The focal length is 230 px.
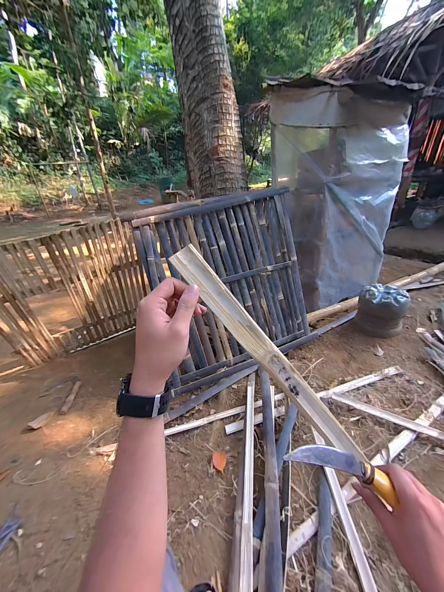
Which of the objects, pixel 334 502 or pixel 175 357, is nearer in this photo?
pixel 175 357

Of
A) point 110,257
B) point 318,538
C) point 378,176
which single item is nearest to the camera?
point 318,538

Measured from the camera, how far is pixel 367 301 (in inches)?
52.12

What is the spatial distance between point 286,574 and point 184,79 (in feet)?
6.509

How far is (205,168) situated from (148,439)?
1.336m

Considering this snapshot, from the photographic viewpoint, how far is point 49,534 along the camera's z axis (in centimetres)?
72.9

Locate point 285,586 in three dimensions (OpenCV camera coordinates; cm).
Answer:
(15.5, 71.2, 56.4)

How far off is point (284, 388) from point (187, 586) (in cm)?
70.0

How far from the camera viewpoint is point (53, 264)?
1231mm

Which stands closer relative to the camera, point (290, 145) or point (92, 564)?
point (92, 564)

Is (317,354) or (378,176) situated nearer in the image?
(317,354)

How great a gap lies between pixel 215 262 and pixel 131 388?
1.055 meters

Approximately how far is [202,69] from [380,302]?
5.013 feet

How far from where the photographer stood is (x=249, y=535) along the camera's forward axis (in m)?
0.637

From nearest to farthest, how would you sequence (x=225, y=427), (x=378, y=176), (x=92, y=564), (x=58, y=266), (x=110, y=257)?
(x=92, y=564)
(x=225, y=427)
(x=58, y=266)
(x=110, y=257)
(x=378, y=176)

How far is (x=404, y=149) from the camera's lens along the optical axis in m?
1.520

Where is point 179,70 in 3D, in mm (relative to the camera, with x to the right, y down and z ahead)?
(-228, -1205, 1236)

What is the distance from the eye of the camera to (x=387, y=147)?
56.59 inches

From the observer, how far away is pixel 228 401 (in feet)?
3.621

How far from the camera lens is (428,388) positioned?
102.5 centimetres

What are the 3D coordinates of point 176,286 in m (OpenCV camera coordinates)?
(-0.054, -0.012, 0.276)

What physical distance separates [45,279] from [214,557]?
138.7cm

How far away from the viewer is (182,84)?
4.047 feet
